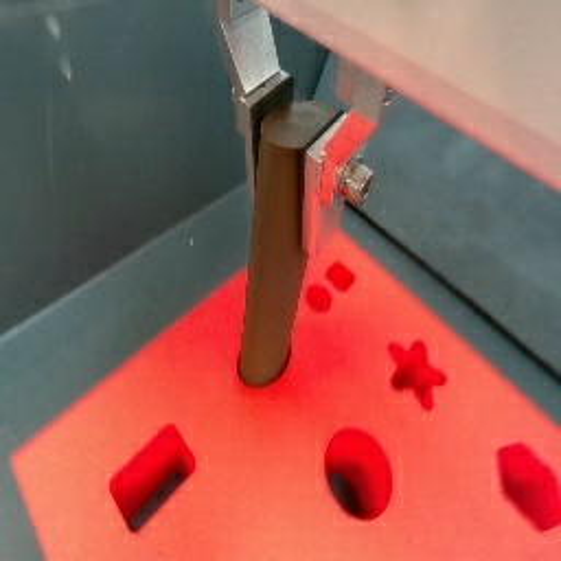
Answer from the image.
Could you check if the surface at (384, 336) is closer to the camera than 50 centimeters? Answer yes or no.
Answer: yes
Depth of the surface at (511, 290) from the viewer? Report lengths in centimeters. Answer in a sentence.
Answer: The surface at (511, 290) sits 29.7 centimeters from the camera.
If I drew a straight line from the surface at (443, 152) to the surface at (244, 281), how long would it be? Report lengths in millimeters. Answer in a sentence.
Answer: From the surface at (443, 152) to the surface at (244, 281) it is 228 millimeters.
